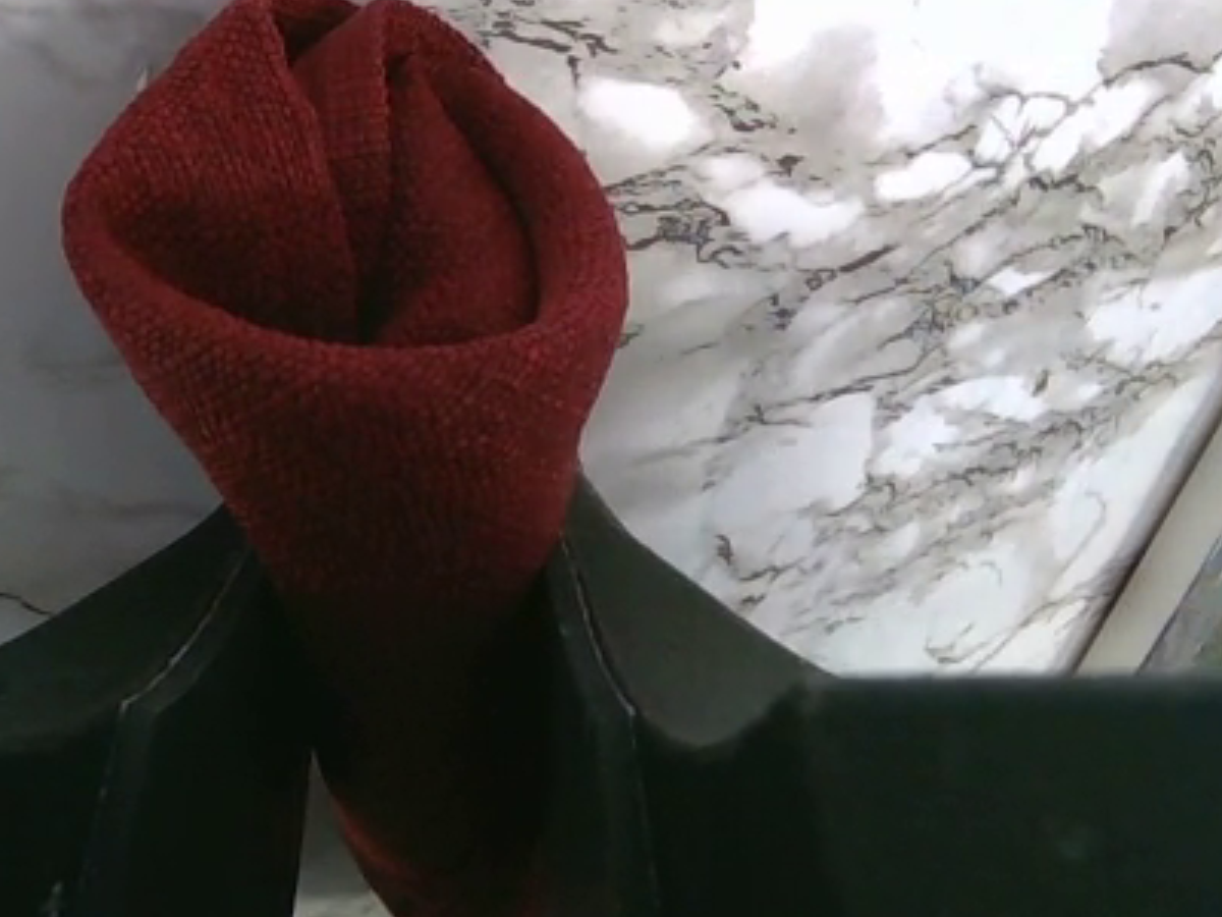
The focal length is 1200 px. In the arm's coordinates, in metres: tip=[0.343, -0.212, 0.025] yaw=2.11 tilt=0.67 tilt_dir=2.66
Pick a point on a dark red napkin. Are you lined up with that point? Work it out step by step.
Dark red napkin: at (349, 255)
Going straight down, the gripper lands at: (382, 424)
Gap right in the picture ≈ -0.017 m
Gap up in the picture ≈ 0.042 m
Picture right, in the arm's axes = (cos(yaw), sin(yaw)) = (cos(2.11), sin(2.11)) = (-0.513, 0.858)
Picture up, in the arm's axes = (-sin(yaw), cos(yaw)) = (-0.858, -0.513)
Move = gap right * picture right + gap up * picture up = -0.017 * (-0.513, 0.858) + 0.042 * (-0.858, -0.513) = (-0.027, -0.036) m
New position = tip + move = (0.343, -0.212) + (-0.027, -0.036) = (0.316, -0.248) m
Distance to move = sqrt((-0.027)^2 + (-0.036)^2) = 0.045 m
Lined up (within 0.02 m)? 0.045 >= 0.02, so no
